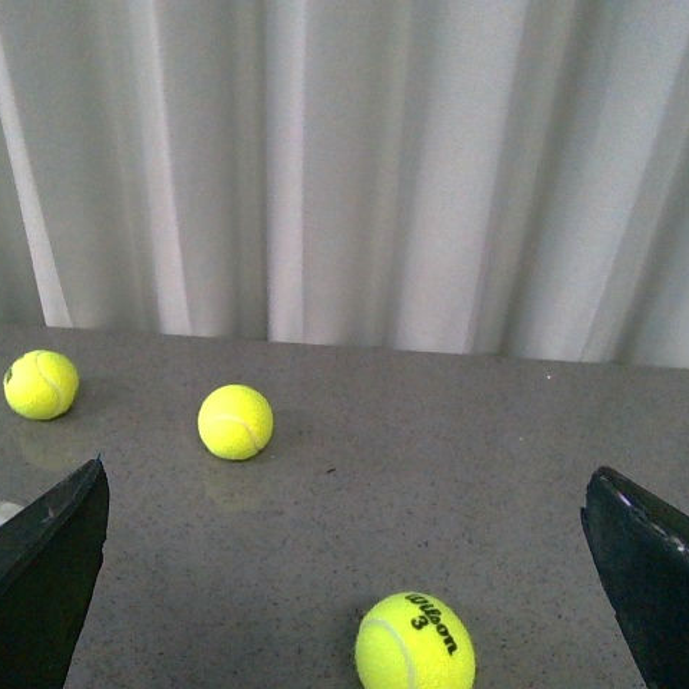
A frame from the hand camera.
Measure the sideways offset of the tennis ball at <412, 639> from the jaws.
Best guess: 2.3 in right.
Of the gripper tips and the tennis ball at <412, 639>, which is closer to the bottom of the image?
The tennis ball at <412, 639> is closer to the bottom edge than the gripper tips.
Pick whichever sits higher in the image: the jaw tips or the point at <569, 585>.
The jaw tips are higher in the image.
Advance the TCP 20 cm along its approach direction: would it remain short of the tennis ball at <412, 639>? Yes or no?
No
